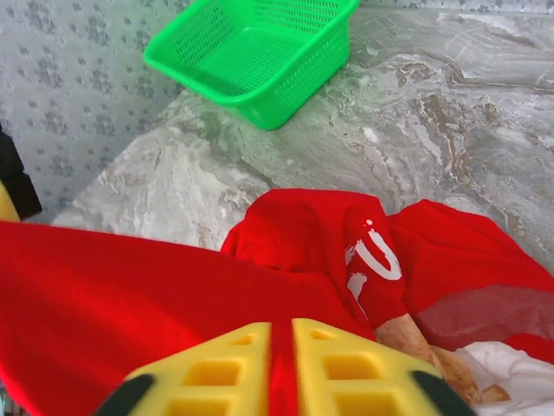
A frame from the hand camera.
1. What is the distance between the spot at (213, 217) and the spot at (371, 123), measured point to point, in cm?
25.1
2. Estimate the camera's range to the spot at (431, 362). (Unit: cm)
26.0
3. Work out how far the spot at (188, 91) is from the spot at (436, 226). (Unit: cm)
55.9
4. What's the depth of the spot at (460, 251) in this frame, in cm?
29.0
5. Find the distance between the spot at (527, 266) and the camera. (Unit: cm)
26.9
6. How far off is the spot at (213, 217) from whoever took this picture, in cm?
47.5
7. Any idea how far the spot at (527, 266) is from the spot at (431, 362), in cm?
11.0
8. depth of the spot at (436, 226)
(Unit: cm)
32.4
